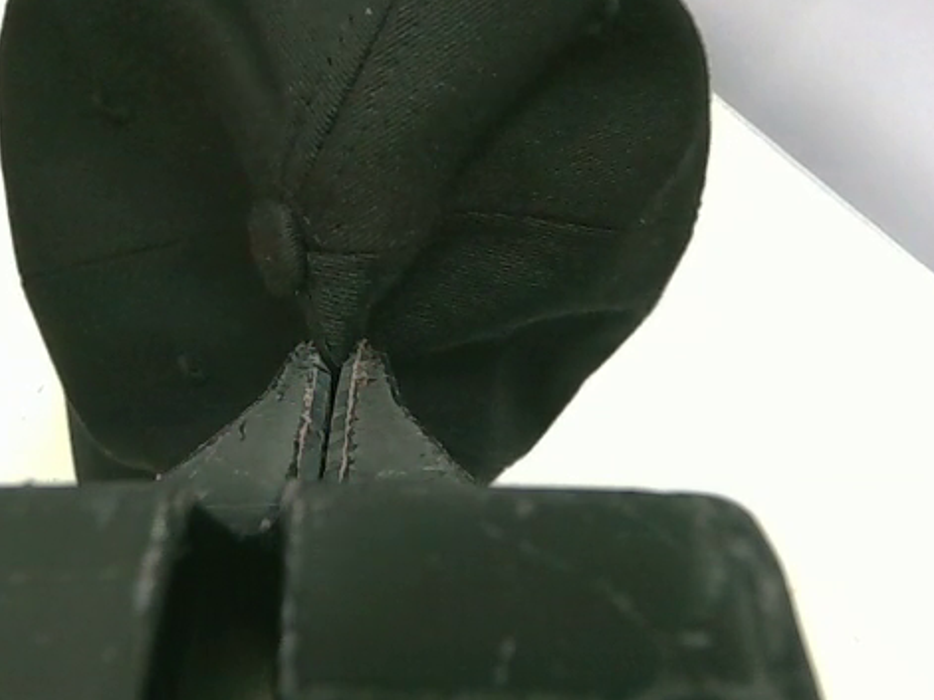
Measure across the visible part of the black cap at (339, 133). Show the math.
Real size ~ 15.5 cm
Edge pixels: (0, 133), (706, 133)
Size in the image = 706 - 0 = 706 px
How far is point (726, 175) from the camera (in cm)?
51.5
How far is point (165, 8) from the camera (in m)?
0.147
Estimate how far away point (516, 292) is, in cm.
15.1
